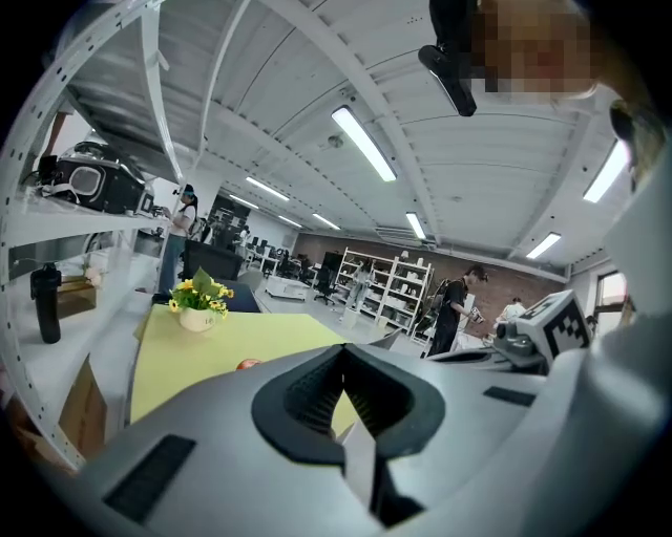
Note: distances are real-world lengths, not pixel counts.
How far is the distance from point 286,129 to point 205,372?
10.222 feet

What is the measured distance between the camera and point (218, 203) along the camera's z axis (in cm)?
455.7

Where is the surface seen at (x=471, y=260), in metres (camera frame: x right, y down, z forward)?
(3.719, -0.244, 3.747)

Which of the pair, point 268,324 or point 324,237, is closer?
point 268,324

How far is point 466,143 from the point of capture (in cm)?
129.7

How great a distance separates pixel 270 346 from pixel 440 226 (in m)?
4.30

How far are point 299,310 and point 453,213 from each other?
3.82m

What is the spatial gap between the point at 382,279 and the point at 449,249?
2.20 m

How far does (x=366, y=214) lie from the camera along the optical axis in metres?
4.45

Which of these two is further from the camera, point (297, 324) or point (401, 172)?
point (401, 172)

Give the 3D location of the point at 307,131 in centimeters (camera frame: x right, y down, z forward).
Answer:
(-50.8, -215.5, 201.3)

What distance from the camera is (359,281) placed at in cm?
338.6

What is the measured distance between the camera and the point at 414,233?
428.9 cm

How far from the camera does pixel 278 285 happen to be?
358.4cm

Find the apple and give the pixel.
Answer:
(247, 365)

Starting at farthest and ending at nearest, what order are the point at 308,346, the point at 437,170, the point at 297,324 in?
the point at 437,170
the point at 297,324
the point at 308,346

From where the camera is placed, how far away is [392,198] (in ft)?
10.59

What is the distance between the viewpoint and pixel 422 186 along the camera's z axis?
90.69 inches
